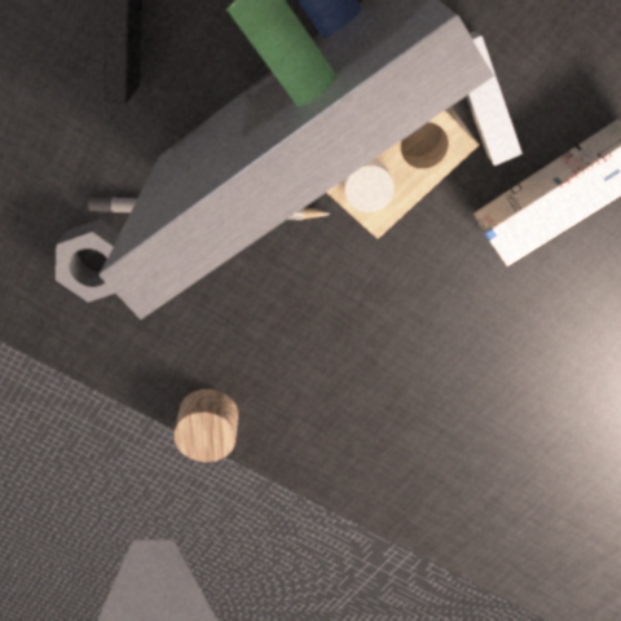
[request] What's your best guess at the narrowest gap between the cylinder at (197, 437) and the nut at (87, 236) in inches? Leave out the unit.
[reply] 3.6
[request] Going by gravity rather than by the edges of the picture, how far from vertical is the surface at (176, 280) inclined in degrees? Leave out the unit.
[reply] 90
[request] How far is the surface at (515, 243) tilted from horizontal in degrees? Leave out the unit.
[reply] 0
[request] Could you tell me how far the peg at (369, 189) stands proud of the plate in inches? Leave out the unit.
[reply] 0.4
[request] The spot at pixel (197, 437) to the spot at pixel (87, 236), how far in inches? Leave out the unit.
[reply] 5.7
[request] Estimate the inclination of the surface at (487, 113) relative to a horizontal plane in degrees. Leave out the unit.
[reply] 0
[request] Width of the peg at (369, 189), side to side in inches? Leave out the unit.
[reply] 0.9
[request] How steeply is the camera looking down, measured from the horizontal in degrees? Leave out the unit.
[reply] 62
